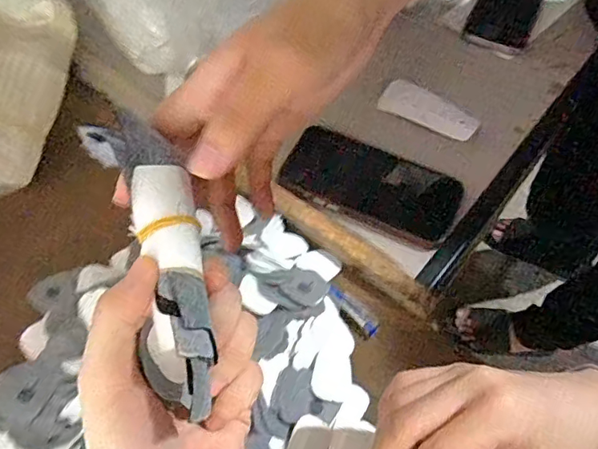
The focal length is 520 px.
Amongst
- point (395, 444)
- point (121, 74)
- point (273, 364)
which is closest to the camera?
point (395, 444)

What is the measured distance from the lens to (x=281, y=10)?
237mm

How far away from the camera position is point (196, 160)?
233 mm

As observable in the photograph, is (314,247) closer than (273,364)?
No

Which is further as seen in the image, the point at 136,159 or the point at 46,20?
the point at 46,20

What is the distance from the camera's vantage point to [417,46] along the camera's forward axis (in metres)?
0.597

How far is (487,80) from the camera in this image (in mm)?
584

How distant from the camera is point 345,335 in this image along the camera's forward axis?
0.417m

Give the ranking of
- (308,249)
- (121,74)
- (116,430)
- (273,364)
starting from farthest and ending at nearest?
(121,74) → (308,249) → (273,364) → (116,430)

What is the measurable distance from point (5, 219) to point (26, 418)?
21.5cm

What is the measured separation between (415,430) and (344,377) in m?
0.129

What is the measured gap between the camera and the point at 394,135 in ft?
1.769

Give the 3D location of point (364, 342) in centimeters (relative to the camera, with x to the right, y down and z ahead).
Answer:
(5.3, 9.5, 42.0)

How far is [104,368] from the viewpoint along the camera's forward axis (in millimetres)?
212

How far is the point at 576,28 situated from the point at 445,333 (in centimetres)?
74.2

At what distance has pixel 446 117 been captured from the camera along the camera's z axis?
1.741 ft

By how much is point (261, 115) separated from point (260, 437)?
0.780 ft

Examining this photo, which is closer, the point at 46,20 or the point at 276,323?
the point at 276,323

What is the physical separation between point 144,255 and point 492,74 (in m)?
0.500

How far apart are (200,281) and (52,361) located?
9.00 inches

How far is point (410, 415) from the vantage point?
11.09 inches

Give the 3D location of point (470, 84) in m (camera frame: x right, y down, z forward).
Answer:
(0.191, -0.155, 0.578)

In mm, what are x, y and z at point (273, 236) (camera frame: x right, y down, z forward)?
(-22, 10, 457)
